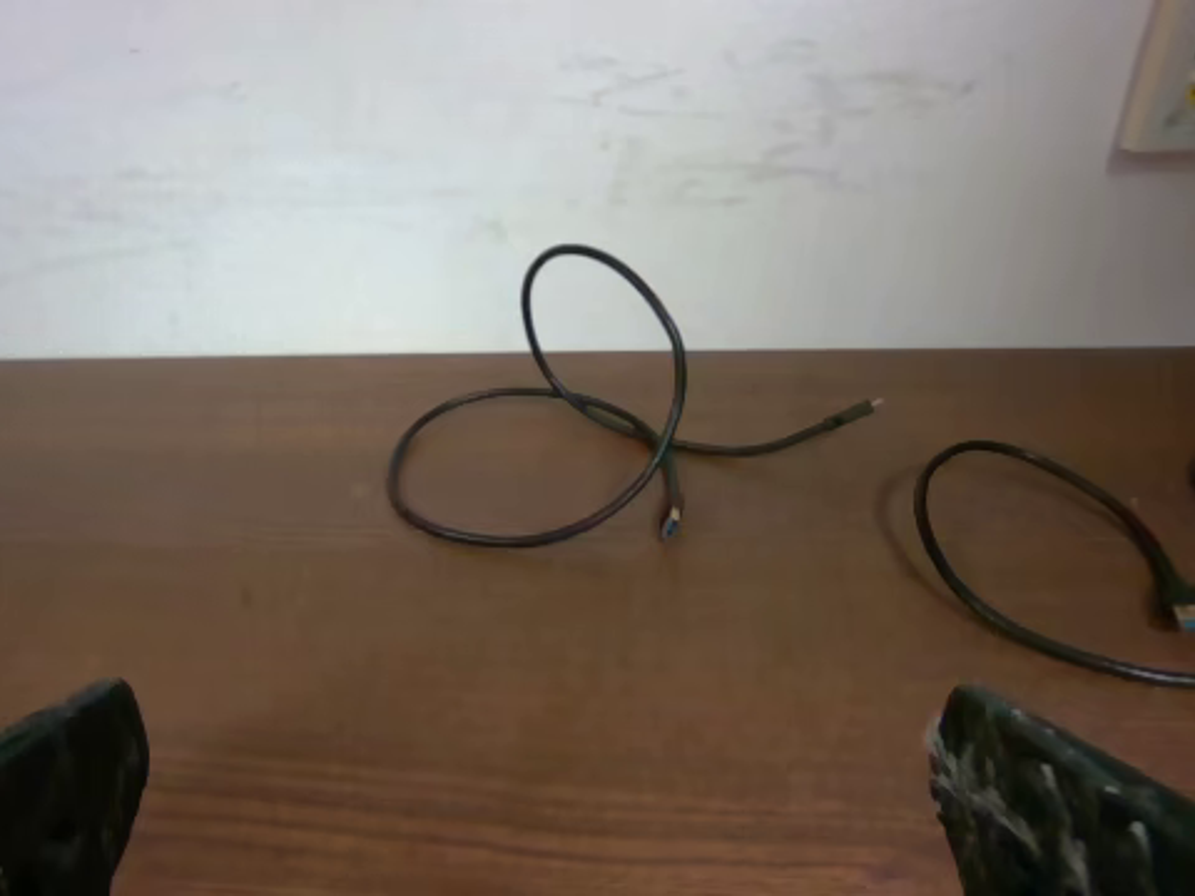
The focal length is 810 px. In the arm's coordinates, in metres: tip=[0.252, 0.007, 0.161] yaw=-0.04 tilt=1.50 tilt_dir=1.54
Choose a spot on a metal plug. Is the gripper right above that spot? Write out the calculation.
Metal plug: pixel (1191, 611)
Spot straight below the gripper: below the picture
Error right in the picture ≈ 0.263 m
Error up in the picture ≈ 0.199 m
Picture right, in the arm's axes = (cos(yaw), sin(yaw)) = (cos(-0.04), sin(-0.04)) = (0.999, -0.040)
Picture up, in the arm's axes = (-sin(yaw), cos(yaw)) = (0.040, 0.999)
Move = error right * picture right + error up * picture up = 0.263 * (0.999, -0.040) + 0.199 * (0.040, 0.999) = (0.271, 0.188) m
Target = tip + move = (0.252, 0.007) + (0.271, 0.188) = (0.523, 0.195) m
Length of the move = sqrt(0.271^2 + 0.188^2) = 0.330 m
Lined up (within 0.02 m)? 0.330 >= 0.02, so no
